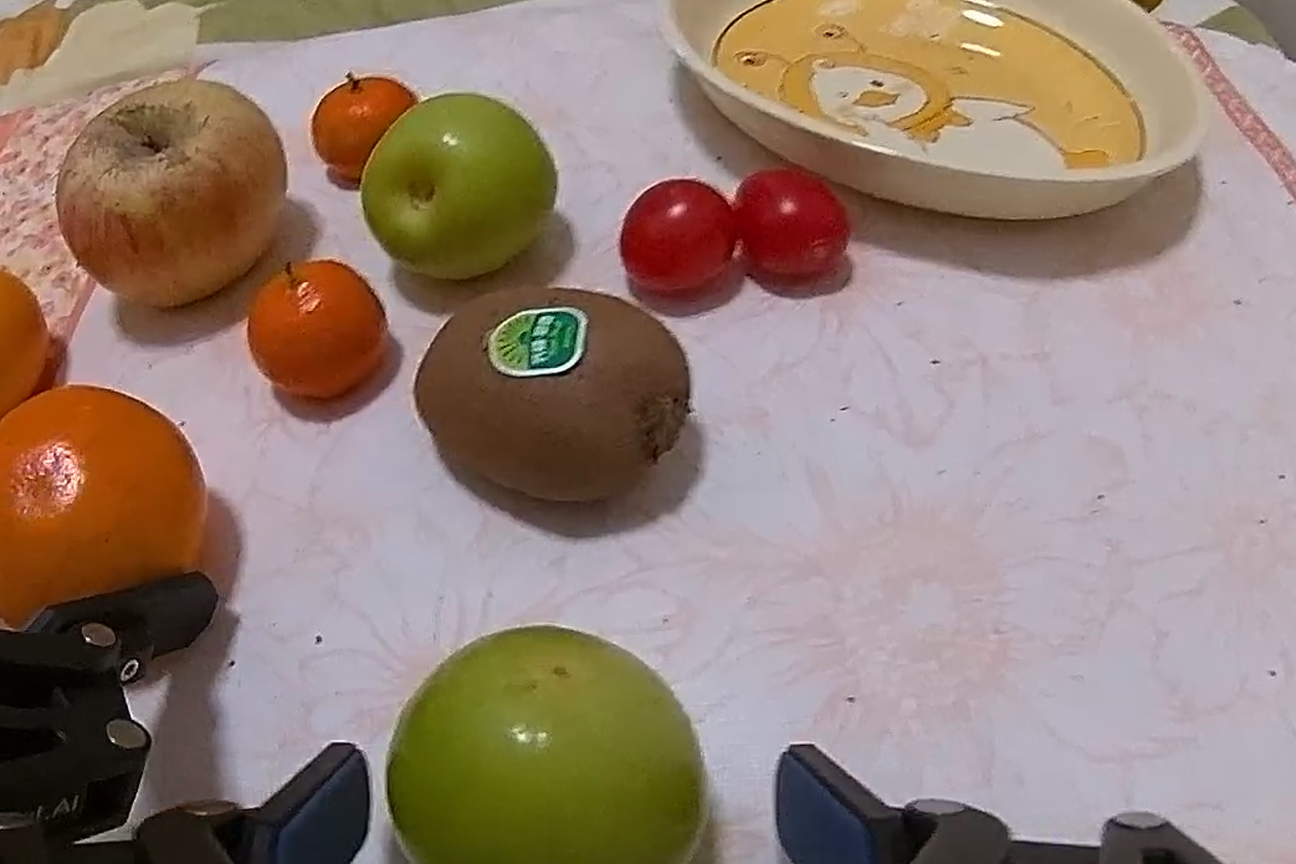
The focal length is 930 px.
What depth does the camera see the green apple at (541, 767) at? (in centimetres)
12.0 centimetres.

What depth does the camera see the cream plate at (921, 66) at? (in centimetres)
29.6 centimetres.

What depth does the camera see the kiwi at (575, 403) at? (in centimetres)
18.9 centimetres.

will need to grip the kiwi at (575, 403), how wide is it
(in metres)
0.060 metres.

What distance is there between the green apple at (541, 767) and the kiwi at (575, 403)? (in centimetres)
9.1 centimetres.

